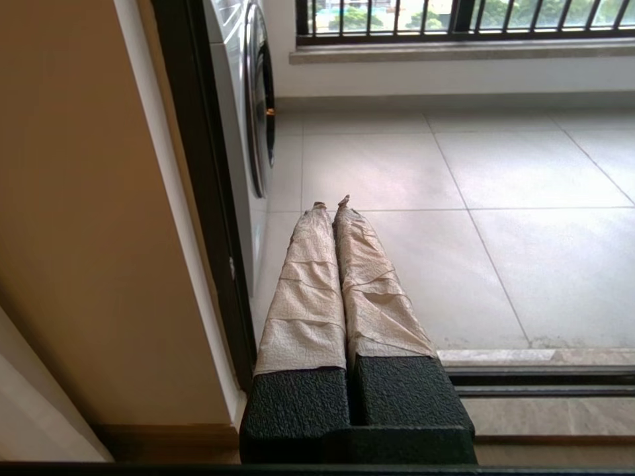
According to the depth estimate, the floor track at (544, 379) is 106.2 cm from the camera.
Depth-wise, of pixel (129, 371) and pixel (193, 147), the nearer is pixel (193, 147).
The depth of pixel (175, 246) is 58.7 cm.
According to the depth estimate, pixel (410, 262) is 140.8 cm from the camera.
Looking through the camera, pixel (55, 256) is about 60.5 cm away.
